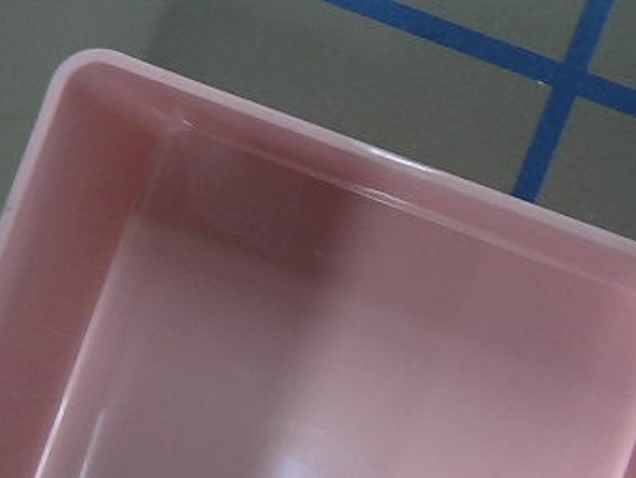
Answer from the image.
(1) Give the depth of pixel (571, 86) relative to the camera. Answer in a sentence.
Solution: The depth of pixel (571, 86) is 33.9 centimetres.
(2) What distance separates pixel (71, 391) from the camera? Answer in a sentence.
Solution: The distance from the camera to pixel (71, 391) is 35.1 centimetres.
(3) From this vantage point, how far off is pixel (282, 253)? Answer in a sentence.
Solution: In this image, the depth of pixel (282, 253) is roughly 34.5 centimetres.
(4) How much distance separates the camera from pixel (404, 202)? Answer in a sentence.
Solution: From where the picture was taken, pixel (404, 202) is about 33.8 centimetres away.
(5) What is the distance between the camera and pixel (422, 418)? Answer in a sentence.
Solution: The range from the camera to pixel (422, 418) is 34.5 centimetres.
(6) Estimate how far from the lens pixel (349, 353) is. Answer in a sentence.
Solution: The estimated depth of pixel (349, 353) from the camera is 34.5 centimetres.
(7) What's the camera depth reading for pixel (266, 175)? Answer in a sentence.
Solution: Pixel (266, 175) is at a depth of 34.4 centimetres.
